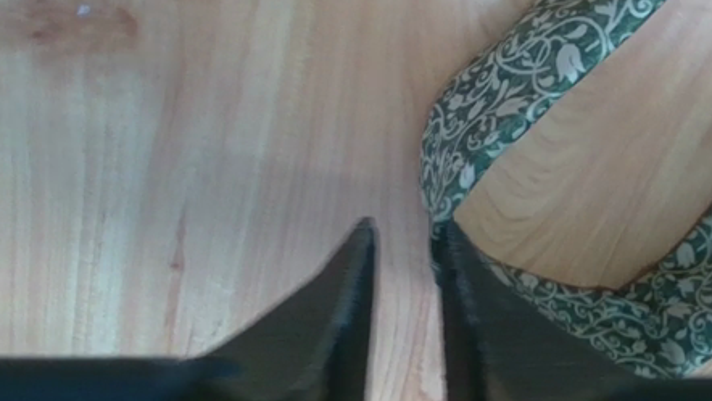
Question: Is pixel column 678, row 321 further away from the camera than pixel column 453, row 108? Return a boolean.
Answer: true

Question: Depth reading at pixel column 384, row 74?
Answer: From where the picture was taken, pixel column 384, row 74 is about 165 mm away.

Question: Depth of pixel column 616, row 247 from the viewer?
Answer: The camera's distance to pixel column 616, row 247 comes out to 189 mm.

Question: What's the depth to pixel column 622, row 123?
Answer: Pixel column 622, row 123 appears at a camera distance of 171 mm.

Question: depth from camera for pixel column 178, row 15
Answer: The distance between the lens and pixel column 178, row 15 is 159 mm.

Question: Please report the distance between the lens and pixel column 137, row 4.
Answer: The distance between the lens and pixel column 137, row 4 is 158 mm.

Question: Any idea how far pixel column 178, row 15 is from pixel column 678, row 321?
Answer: Pixel column 178, row 15 and pixel column 678, row 321 are 153 mm apart.

